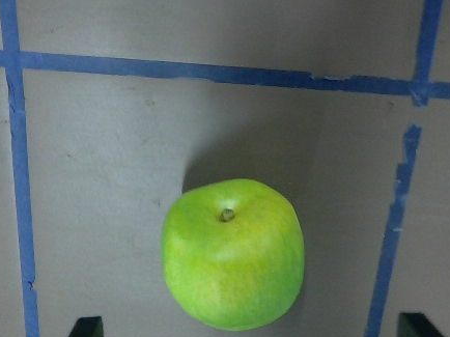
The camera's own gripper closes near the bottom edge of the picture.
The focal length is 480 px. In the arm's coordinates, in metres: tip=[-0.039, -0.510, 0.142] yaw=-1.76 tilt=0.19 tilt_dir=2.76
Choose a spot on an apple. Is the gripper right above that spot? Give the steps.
Apple: pixel (231, 232)
Going straight down, the gripper lands at: (241, 203)
Error right in the image ≈ -0.006 m
Error up in the image ≈ -0.008 m
Image right, in the arm's axes = (cos(yaw), sin(yaw)) = (cos(-1.76), sin(-1.76)) = (-0.188, -0.982)
Image up, in the arm's axes = (-sin(yaw), cos(yaw)) = (0.982, -0.188)
Move = error right · image right + error up · image up = -0.006 · (-0.188, -0.982) + (-0.008) · (0.982, -0.188) = (-0.007, 0.007) m
Goal = tip + move = (-0.039, -0.510) + (-0.007, 0.007) = (-0.046, -0.503) m
Distance to move = √((-0.007)² + 0.007²) = 0.010 m
Lined up (within 0.02 m)? 0.010 < 0.02, so yes
